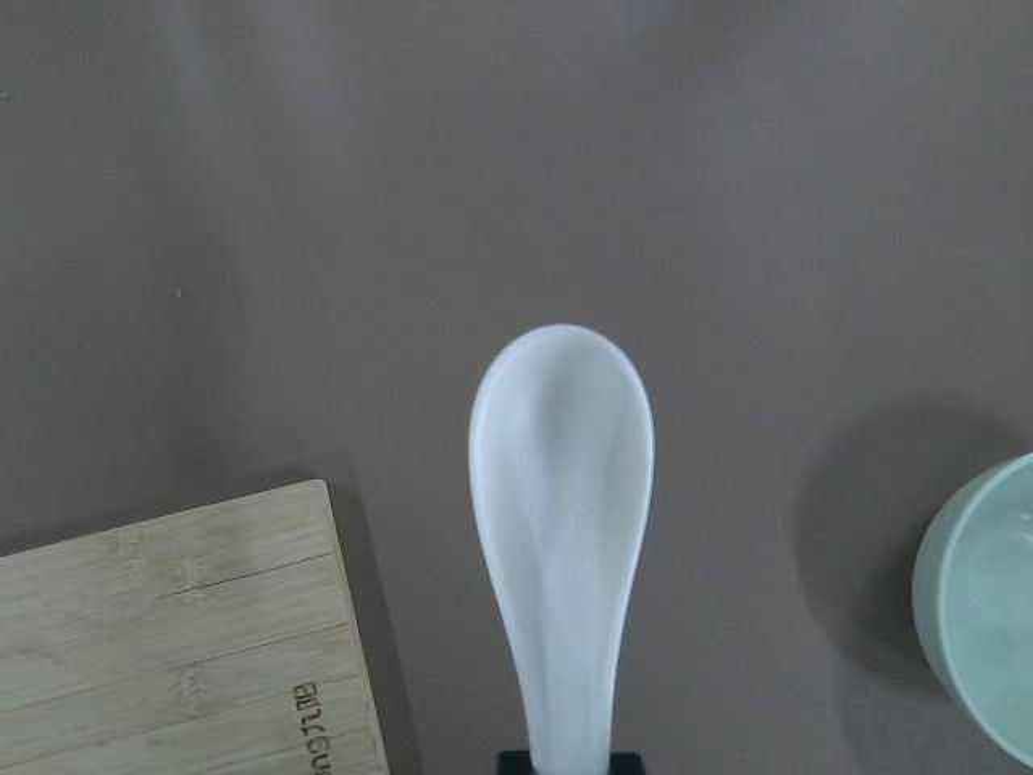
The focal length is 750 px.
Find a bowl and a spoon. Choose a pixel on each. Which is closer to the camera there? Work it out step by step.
Bowl: at (974, 565), depth: about 34.6 cm
Spoon: at (560, 420), depth: about 21.3 cm
Comparison: 21.3 < 34.6
Closer: spoon
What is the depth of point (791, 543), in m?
0.352
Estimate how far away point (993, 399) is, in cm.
36.4
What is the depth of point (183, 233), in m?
0.354
